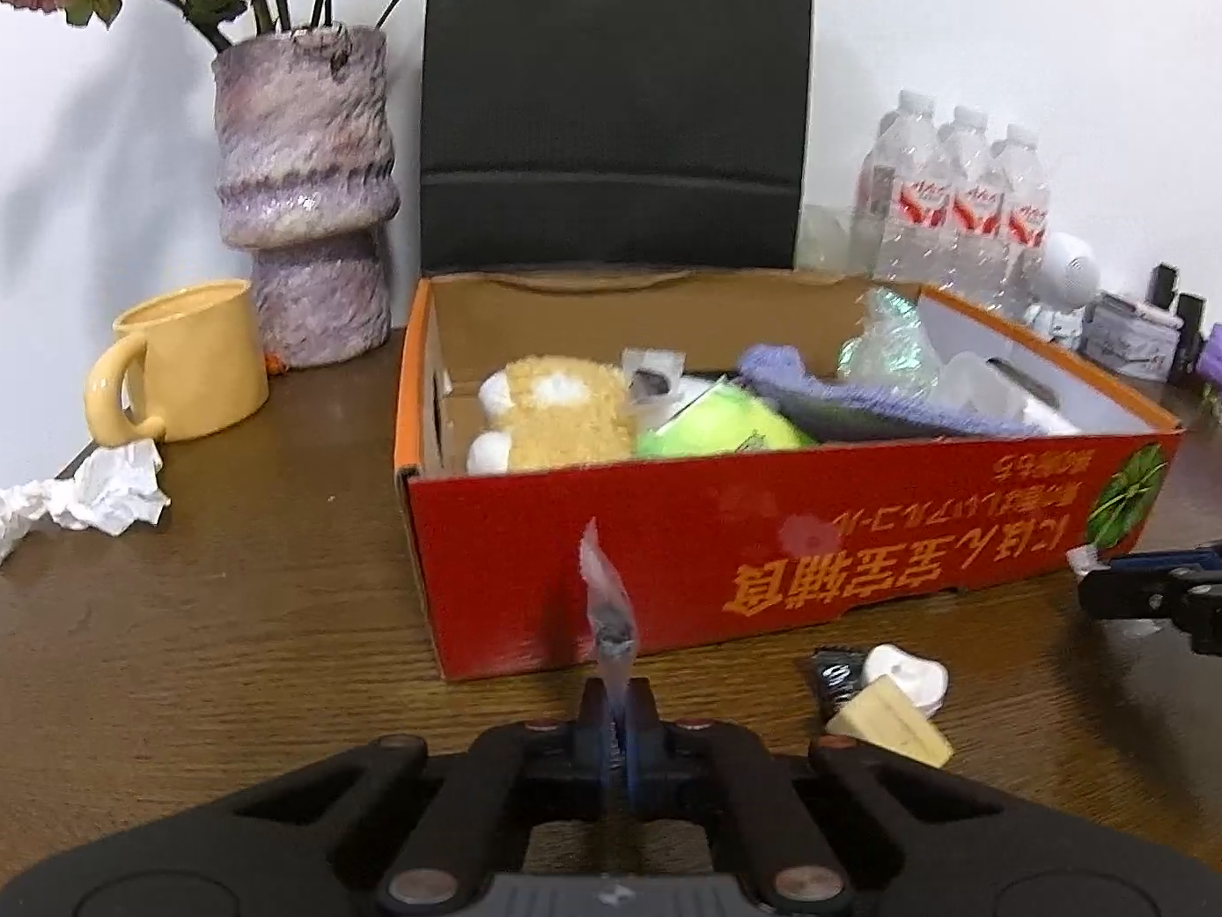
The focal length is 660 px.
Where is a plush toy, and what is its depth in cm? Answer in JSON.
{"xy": [555, 411], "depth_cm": 22.7}
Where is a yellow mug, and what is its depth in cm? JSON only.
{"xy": [183, 365], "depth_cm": 30.6}
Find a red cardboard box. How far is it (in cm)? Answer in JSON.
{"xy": [798, 560], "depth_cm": 19.3}
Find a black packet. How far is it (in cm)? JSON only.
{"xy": [838, 676], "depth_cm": 18.8}
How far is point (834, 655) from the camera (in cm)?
19.5
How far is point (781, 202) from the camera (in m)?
0.398
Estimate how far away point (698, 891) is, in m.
0.059
